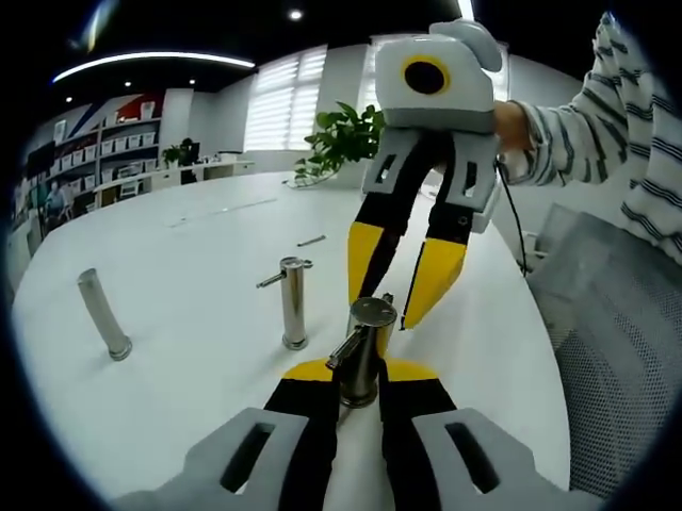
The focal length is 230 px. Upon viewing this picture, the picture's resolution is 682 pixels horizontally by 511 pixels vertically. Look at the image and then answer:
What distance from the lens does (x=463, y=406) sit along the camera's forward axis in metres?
0.109

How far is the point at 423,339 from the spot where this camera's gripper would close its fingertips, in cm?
7.2

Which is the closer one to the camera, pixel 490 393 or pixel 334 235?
pixel 490 393

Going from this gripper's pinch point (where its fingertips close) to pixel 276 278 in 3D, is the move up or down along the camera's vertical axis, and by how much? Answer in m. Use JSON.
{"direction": "up", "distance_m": 0.049}

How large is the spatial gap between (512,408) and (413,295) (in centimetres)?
11.7

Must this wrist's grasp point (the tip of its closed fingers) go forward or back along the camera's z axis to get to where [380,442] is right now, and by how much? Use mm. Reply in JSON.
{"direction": "back", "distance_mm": 28}

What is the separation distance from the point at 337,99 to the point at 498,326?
3.088 m

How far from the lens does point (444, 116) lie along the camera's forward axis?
0.114 metres

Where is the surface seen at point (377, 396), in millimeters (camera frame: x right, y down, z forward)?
(13, 81, 116)

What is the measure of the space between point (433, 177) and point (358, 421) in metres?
2.412

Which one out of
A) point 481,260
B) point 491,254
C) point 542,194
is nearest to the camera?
point 481,260

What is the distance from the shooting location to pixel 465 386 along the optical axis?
0.404ft

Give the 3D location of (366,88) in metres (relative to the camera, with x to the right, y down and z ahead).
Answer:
(0.127, -2.101, 2.182)

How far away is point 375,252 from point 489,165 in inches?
3.40

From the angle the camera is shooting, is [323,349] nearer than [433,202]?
Yes

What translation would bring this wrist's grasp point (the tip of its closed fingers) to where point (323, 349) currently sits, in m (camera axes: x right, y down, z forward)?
(-0.026, 0.003, 0.030)

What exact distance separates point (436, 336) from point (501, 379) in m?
0.067

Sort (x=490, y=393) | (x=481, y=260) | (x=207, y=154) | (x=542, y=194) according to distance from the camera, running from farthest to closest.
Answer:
1. (x=207, y=154)
2. (x=542, y=194)
3. (x=481, y=260)
4. (x=490, y=393)

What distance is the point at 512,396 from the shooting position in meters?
0.110

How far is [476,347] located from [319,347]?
128mm

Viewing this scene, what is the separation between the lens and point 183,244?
0.251 metres

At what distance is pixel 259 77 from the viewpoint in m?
2.847

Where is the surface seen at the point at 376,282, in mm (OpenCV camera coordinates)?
(12, 13, 127)

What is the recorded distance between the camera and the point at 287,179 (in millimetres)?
934

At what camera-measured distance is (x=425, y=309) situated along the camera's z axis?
0.100 metres

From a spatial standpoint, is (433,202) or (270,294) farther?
(433,202)

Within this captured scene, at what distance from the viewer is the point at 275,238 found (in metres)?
0.309
